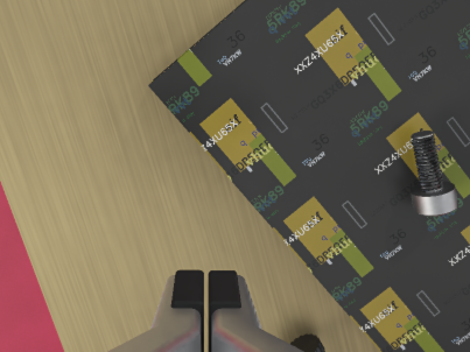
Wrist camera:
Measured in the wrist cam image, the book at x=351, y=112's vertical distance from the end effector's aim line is 36 mm up.
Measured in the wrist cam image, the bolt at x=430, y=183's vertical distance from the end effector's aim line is 5 mm up.
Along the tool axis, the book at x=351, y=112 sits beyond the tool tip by 115 mm.
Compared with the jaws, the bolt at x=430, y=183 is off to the right.
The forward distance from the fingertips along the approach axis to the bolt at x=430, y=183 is 104 mm.
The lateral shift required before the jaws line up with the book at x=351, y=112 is 66 mm to the right.
